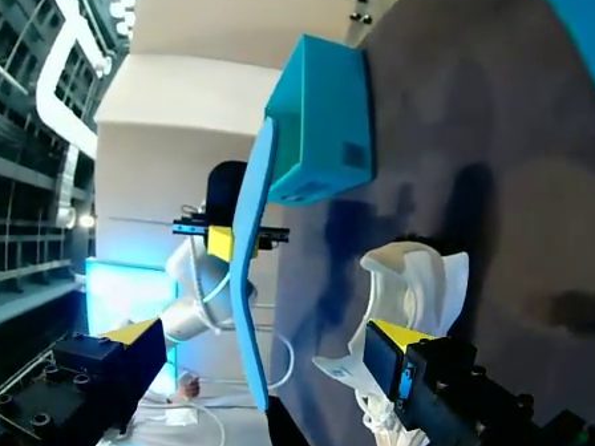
Please report the distance between the lens and the insole at pixel 242,251. Answer in m. -> 0.20 m, roughly.
Please report the distance between the lens and the shoe at pixel 421,274. Answer in m. -> 0.26 m, roughly.
Please report the distance between the lens and the surface at 48,185. Answer in m. -> 3.99 m, roughly.
Please report the distance between the lens and the surface at 148,29. Answer in m. -> 1.55 m, roughly.
Please report the distance between the lens and the surface at 211,33. Answer in m. -> 1.74 m, roughly.
Please report the distance between the lens and the surface at 223,274. Answer in m. -> 0.47 m, roughly.
Would you say the surface at 255,12 or the surface at 344,442 is farther from the camera? -> The surface at 255,12 is further.
